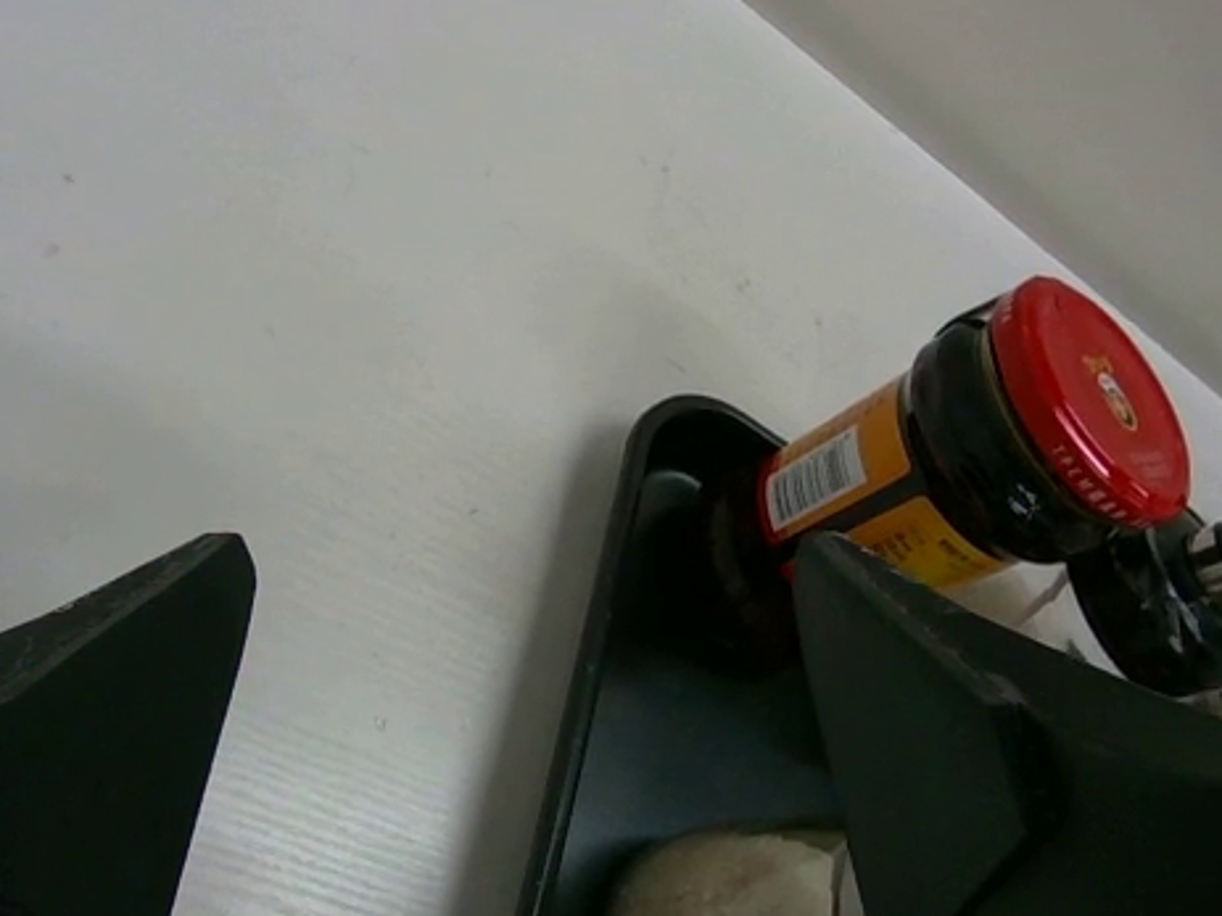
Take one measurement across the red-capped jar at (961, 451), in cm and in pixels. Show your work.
Real size ≈ 12.5 cm
Endpoints: (714, 546), (1158, 377)
Size in pixels = √((1158 - 714)² + (546 - 377)²) = 475 px
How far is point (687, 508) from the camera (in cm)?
34.1
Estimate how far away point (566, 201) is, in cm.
38.4
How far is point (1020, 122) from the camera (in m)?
0.598
